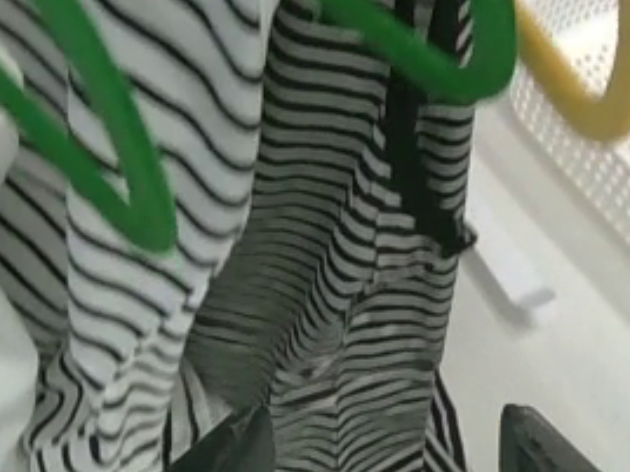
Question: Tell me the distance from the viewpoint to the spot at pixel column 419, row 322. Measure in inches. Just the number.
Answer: 17.2

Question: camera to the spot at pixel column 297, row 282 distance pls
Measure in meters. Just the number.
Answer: 0.402

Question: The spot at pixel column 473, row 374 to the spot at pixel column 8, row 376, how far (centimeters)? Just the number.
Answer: 30.3

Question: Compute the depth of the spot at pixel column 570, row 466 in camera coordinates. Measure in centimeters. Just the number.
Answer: 11.0

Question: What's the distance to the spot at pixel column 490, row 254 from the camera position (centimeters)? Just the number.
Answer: 62.0

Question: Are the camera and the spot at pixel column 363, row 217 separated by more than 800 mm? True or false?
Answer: false

